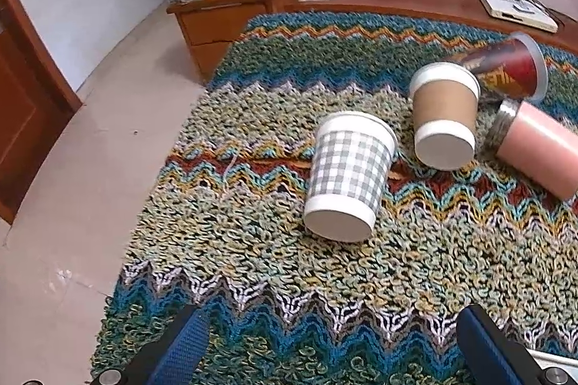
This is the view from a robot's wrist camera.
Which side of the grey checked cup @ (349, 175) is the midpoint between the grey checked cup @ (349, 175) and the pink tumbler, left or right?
right
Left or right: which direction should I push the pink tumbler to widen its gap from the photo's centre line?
right
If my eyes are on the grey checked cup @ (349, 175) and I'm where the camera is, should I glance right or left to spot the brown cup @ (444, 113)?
right
